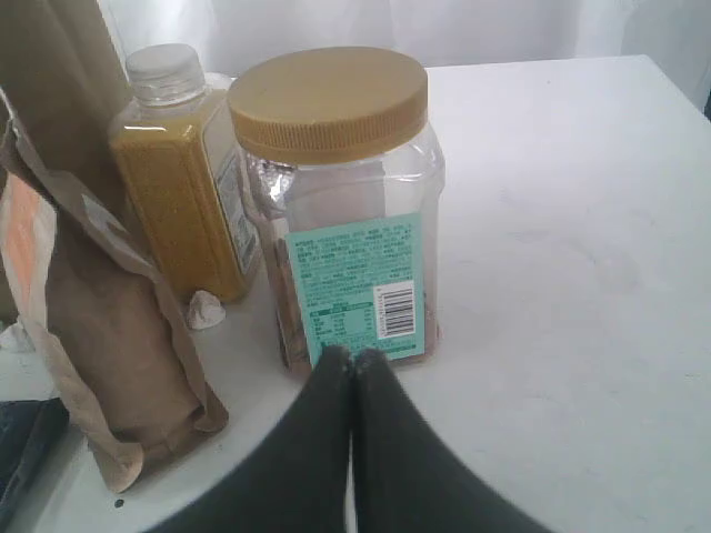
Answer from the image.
Operator: In the wrist cam view, is the upright big gold-lidded jar up or down from where the gripper points, and by how much in millimetres? Number only. Use signs: + is down.
Robot: -9
Operator: how much left or right till im lined up with the upright big gold-lidded jar
Report lengths in millimetres. Number only. Count right as positive.
Robot: -4
Operator: Depth to the upright big gold-lidded jar, please. Report lengths in millimetres. Number only.
Robot: 242
